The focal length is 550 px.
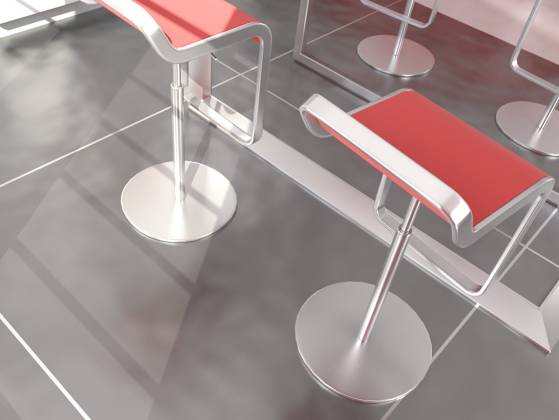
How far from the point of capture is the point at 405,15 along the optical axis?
105 inches

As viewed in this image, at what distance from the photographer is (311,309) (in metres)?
1.74

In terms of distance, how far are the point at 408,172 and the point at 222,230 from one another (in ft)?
3.61

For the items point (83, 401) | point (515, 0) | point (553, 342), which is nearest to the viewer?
point (83, 401)

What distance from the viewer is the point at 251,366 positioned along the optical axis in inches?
62.5

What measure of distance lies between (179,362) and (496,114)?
1937 mm

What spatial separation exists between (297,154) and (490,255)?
2.69 feet

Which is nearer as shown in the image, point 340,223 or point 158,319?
point 158,319

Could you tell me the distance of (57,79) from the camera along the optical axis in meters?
2.50

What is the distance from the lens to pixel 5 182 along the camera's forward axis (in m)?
2.00

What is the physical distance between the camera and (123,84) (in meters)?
2.53

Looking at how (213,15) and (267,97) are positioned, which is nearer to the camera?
(213,15)

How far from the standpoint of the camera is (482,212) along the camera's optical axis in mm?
1051

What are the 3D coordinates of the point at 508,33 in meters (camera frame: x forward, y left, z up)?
(3.34, -1.37, 1.06)

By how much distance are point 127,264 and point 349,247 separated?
0.76 m

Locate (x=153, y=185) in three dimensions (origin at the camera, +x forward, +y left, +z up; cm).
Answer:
(206, 47, 9)

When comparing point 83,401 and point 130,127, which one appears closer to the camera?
point 83,401

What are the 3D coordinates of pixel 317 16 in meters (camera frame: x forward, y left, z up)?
(3.23, -0.22, 1.12)

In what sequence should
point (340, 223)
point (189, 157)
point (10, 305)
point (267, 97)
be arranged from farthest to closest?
point (267, 97), point (189, 157), point (340, 223), point (10, 305)

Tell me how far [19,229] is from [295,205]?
0.97 metres

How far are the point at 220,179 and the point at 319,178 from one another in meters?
0.38

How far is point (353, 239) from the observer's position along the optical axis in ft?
6.53

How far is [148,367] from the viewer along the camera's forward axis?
155 centimetres
